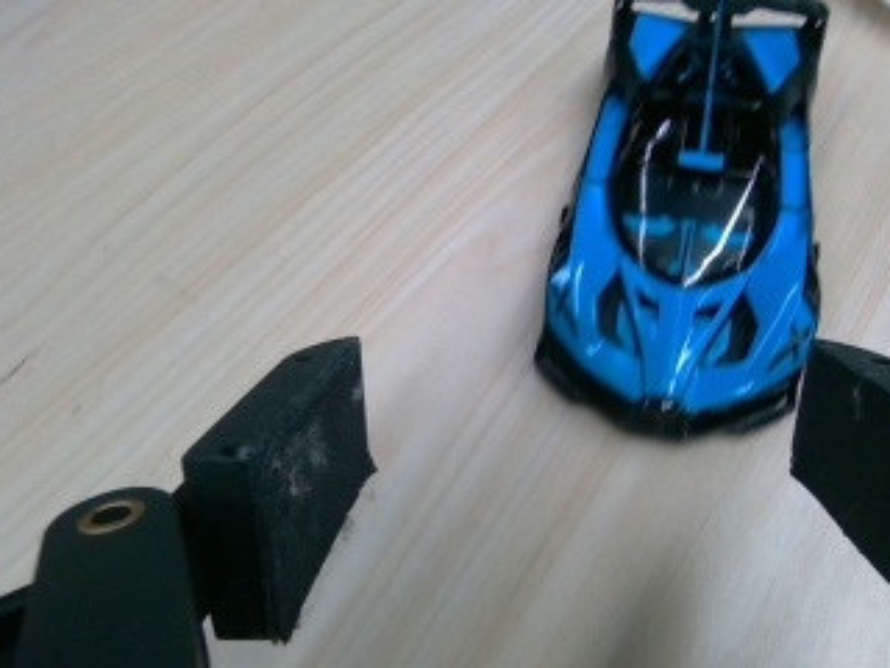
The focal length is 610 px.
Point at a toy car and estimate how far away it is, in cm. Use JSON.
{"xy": [682, 290], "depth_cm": 15.0}
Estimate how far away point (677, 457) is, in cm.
15.1
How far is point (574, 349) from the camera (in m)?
0.150
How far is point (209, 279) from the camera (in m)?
0.187
